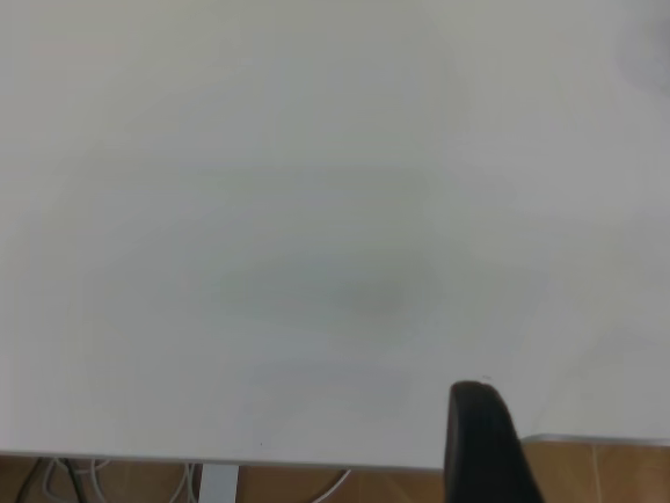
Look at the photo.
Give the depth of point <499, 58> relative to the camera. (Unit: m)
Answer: 0.603
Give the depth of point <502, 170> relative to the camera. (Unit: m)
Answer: 0.553
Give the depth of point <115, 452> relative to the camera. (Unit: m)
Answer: 0.457
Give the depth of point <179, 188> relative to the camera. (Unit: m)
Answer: 0.547
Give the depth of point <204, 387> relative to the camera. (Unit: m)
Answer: 0.476
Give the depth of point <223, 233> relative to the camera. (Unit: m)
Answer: 0.529
